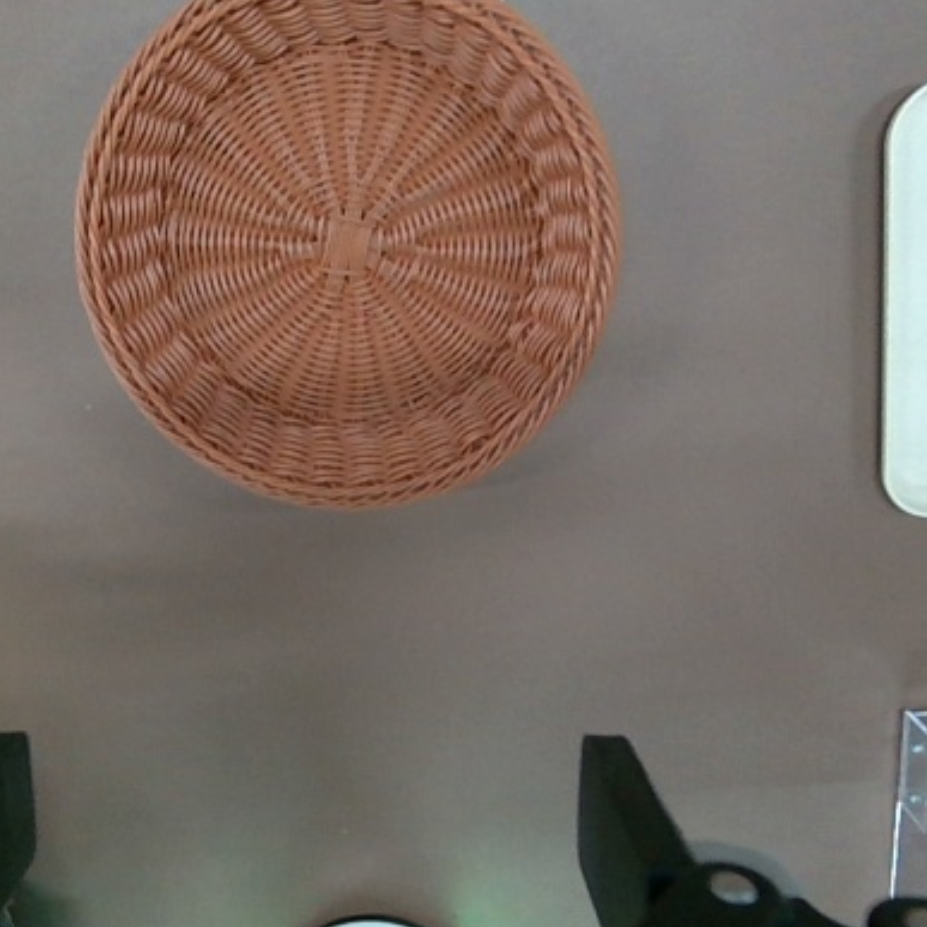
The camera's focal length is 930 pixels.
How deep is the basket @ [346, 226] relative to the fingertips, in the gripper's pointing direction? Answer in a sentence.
The gripper's remaining advance to be level with the basket @ [346, 226] is 40 cm.
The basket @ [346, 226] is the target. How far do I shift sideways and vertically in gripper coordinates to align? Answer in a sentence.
To line the gripper up with the basket @ [346, 226] in its own frame, it should move 1 cm left and 12 cm up.
